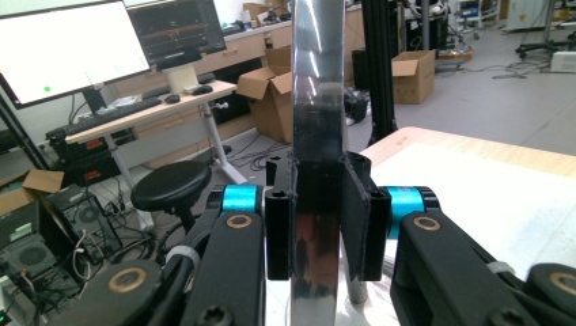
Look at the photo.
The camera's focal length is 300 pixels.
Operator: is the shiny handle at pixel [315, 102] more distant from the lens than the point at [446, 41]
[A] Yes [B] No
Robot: B
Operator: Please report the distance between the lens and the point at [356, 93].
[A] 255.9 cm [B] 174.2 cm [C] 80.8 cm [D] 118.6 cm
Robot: A
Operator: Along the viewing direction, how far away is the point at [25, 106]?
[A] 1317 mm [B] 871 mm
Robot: A
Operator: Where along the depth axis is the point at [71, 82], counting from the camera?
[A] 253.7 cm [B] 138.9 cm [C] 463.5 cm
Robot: B
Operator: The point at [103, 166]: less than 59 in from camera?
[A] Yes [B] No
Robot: B
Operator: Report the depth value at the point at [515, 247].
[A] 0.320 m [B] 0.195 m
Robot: A
